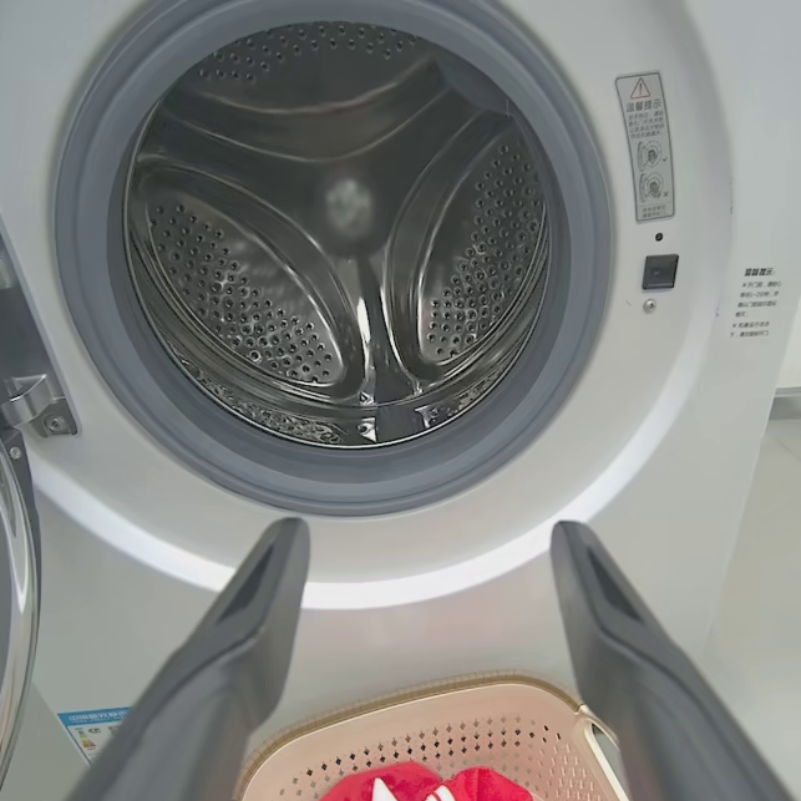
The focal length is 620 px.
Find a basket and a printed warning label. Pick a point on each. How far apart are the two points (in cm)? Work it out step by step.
Basket: pixel (505, 724), depth ~ 50.8 cm
Printed warning label: pixel (643, 104), depth ~ 32.5 cm
Difference across the image ~ 41.8 cm
Depth difference = 50.8 - 32.5 = 18.3 cm
Distance = sqrt(difference across the image**2 + depth difference**2) = sqrt(41.8**2 + 18.3**2) = 45.6 cm
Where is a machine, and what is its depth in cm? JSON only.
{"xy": [338, 263], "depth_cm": 69.7}
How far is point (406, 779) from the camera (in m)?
0.49
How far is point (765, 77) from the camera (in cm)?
30.9
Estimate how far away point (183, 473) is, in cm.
41.3
